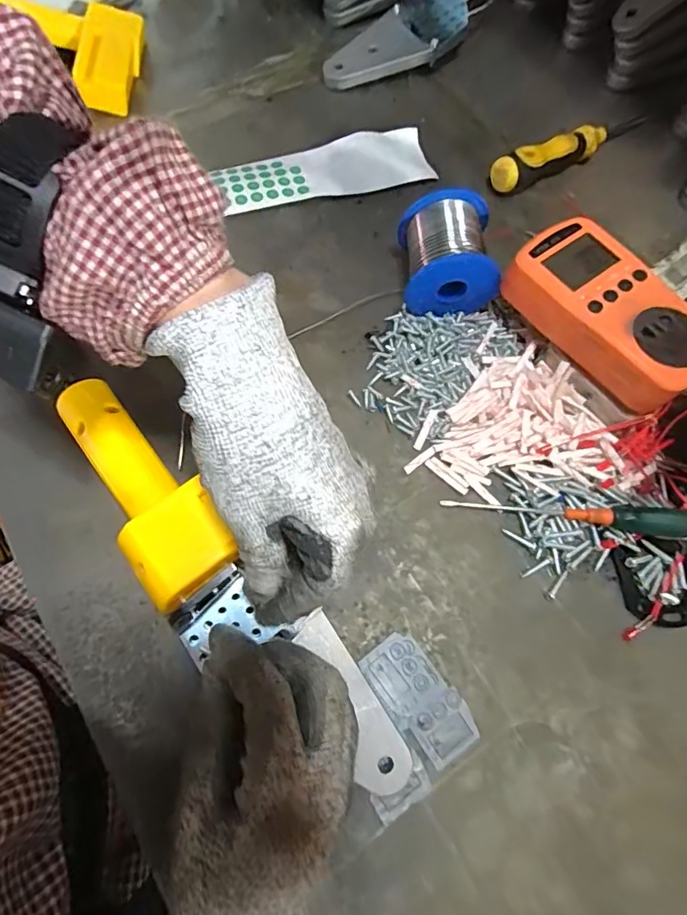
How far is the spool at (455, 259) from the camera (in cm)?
34.6
